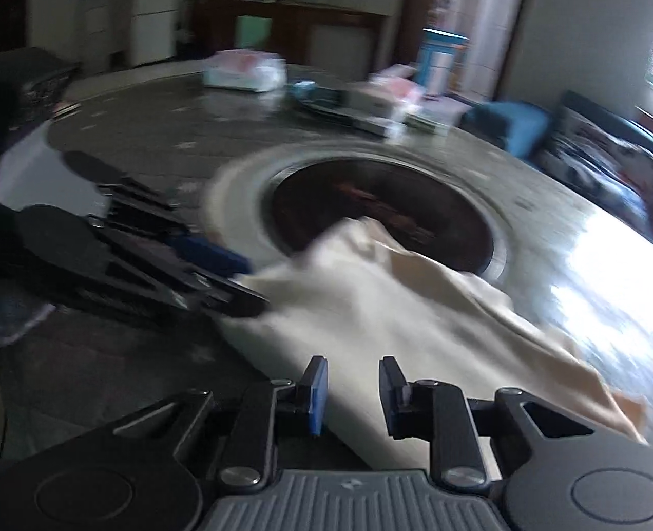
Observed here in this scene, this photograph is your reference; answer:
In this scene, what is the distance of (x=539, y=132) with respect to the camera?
1541 mm

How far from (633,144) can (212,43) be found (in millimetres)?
4378

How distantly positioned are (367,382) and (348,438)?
32mm

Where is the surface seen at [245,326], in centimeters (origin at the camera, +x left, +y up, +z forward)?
(4.8, -3.6, 21.9)

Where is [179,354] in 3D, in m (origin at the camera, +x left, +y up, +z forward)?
(0.089, -0.053, 0.214)

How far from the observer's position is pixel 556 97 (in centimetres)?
167.3

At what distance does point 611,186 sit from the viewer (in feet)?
4.225

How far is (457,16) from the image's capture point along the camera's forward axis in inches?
140.15

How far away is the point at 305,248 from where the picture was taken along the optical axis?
1.016 feet

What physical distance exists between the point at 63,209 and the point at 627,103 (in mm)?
2256

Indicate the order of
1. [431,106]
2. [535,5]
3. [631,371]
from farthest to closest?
[431,106]
[535,5]
[631,371]

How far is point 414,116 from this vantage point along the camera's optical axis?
0.578 metres

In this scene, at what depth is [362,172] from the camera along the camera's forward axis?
1.399ft

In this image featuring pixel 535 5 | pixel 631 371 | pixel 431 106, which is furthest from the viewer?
pixel 431 106

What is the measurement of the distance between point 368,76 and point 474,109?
1475 millimetres

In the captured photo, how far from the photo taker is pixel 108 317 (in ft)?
0.514

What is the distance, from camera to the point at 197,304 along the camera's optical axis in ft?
0.621

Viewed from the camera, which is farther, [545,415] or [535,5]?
[535,5]

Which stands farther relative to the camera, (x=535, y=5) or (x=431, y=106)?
(x=431, y=106)

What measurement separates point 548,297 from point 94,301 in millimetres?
330

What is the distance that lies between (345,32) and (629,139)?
2015mm

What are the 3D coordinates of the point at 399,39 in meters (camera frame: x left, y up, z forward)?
(-0.473, 1.557, 2.252)

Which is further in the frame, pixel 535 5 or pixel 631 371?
pixel 535 5
